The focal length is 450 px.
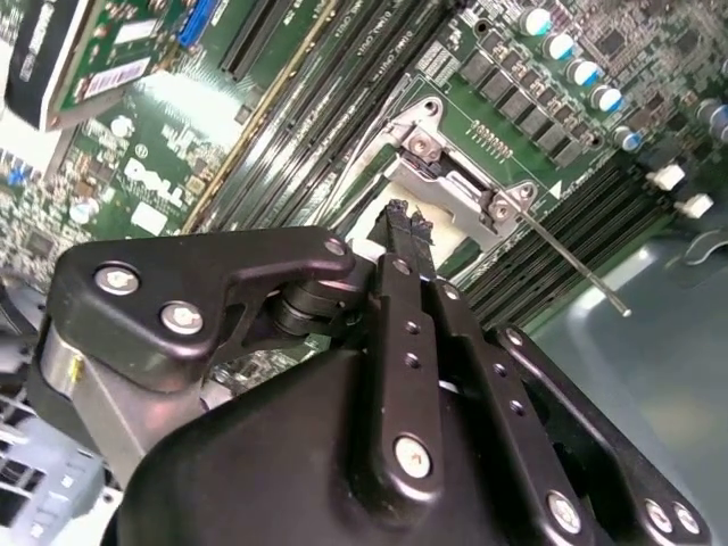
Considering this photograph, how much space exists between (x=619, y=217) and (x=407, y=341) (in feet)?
0.502

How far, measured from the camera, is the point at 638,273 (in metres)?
0.208

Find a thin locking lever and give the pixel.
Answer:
(575, 264)

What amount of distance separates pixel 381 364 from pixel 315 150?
0.125 metres

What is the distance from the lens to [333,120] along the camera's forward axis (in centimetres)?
17.7

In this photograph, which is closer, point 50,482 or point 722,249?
point 722,249

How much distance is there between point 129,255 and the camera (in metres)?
0.076

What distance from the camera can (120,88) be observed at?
14.3 centimetres

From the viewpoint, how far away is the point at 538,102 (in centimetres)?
17.3

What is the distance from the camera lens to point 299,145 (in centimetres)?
18.2

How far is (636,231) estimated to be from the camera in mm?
199

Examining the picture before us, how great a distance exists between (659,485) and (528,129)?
0.424 ft

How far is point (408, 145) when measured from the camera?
177mm

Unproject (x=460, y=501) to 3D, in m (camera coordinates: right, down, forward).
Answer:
(0.015, 0.035, 0.068)

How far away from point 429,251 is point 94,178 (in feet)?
0.491

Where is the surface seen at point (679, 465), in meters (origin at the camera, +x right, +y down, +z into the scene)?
(0.107, 0.066, 0.150)

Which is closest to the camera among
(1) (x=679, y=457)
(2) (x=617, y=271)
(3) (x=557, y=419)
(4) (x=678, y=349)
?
(3) (x=557, y=419)

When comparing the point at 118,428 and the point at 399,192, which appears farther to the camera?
the point at 399,192
